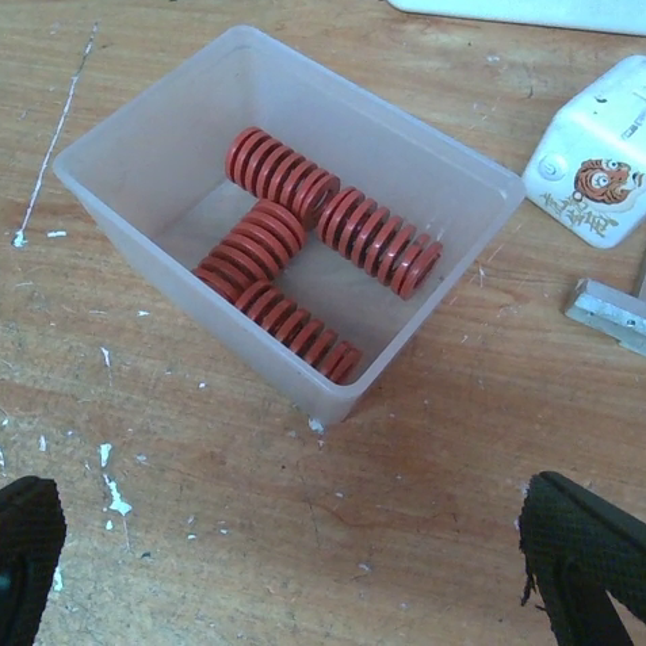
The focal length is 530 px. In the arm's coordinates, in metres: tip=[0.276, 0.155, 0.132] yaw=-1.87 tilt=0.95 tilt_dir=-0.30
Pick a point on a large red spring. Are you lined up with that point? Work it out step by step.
Large red spring: at (305, 335)
Where the gripper would land if it went straight down: (295, 549)
Gap right in the picture ~ 0.005 m
Gap up in the picture ~ 0.077 m
Picture right, in the arm's axes = (cos(yaw), sin(yaw)) = (cos(-1.87), sin(-1.87)) = (-0.295, -0.956)
Picture up, in the arm's axes = (-sin(yaw), cos(yaw)) = (0.956, -0.295)
Move = gap right * picture right + gap up * picture up = 0.005 * (-0.295, -0.956) + 0.077 * (0.956, -0.295) = (0.072, -0.027) m
New position = tip + move = (0.276, 0.155) + (0.072, -0.027) = (0.348, 0.128) m
Distance to move = sqrt(0.072**2 + (-0.027)**2) = 0.077 m
Lined up (within 0.02 m)? 0.077 >= 0.02, so no
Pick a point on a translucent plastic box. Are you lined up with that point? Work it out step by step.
Translucent plastic box: at (145, 172)
Where the gripper would land if it went straight down: (295, 549)
Gap right in the picture ~ -0.066 m
Gap up in the picture ~ 0.149 m
Picture right, in the arm's axes = (cos(yaw), sin(yaw)) = (cos(-1.87), sin(-1.87)) = (-0.295, -0.956)
Picture up, in the arm's axes = (-sin(yaw), cos(yaw)) = (0.956, -0.295)
Move = gap right * picture right + gap up * picture up = -0.066 * (-0.295, -0.956) + 0.149 * (0.956, -0.295) = (0.162, 0.019) m
New position = tip + move = (0.276, 0.155) + (0.162, 0.019) = (0.438, 0.174) m
Distance to move = sqrt(0.162**2 + 0.019**2) = 0.163 m
Lined up (within 0.02 m)? 0.163 >= 0.02, so no
